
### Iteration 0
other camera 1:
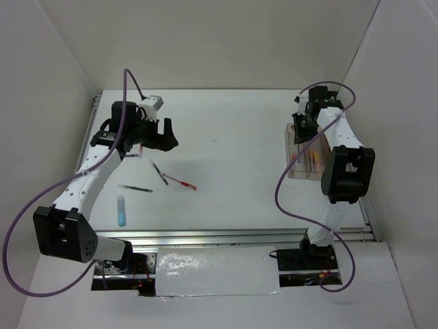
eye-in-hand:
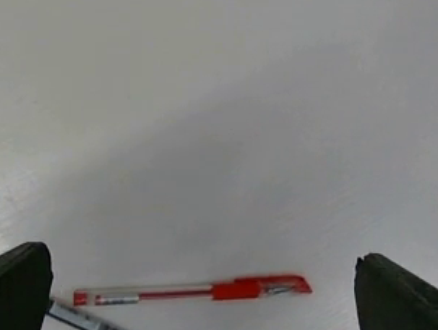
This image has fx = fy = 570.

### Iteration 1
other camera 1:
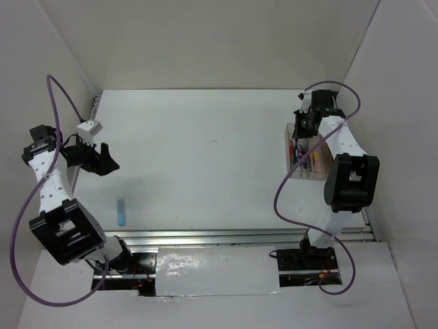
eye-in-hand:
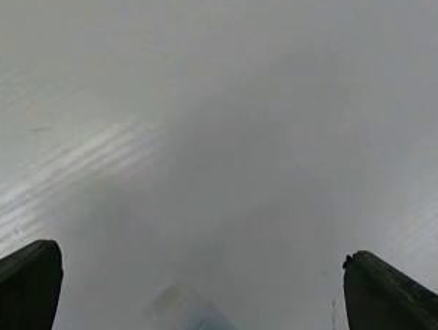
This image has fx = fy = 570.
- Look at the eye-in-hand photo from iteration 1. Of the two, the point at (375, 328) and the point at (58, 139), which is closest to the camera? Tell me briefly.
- Closer: the point at (375, 328)
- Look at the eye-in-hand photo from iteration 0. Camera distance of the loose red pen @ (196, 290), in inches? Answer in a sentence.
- That's 13.7 inches.
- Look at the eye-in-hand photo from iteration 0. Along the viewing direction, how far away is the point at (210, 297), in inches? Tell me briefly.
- 13.8 inches, roughly.
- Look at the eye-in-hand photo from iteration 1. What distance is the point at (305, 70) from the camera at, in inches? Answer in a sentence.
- The point at (305, 70) sits about 13.4 inches away.
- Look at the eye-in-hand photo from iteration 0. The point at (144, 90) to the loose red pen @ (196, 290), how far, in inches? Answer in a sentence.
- I'd say 5.0 inches.
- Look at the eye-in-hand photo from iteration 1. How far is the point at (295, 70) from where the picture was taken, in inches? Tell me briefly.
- 13.3 inches or so.
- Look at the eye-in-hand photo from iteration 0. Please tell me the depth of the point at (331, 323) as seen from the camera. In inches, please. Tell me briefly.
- About 14.6 inches.
